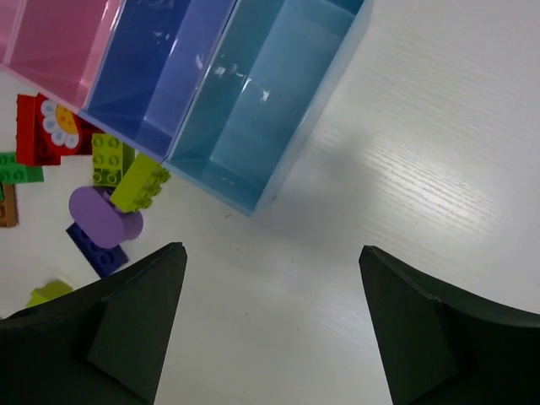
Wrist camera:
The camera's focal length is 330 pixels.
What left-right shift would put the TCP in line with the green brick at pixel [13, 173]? Roughly 25.2 centimetres left for the green brick at pixel [13, 173].
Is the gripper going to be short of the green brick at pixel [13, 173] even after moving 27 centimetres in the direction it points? no
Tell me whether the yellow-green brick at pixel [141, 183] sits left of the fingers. yes
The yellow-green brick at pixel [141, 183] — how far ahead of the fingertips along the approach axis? Approximately 12.2 centimetres.
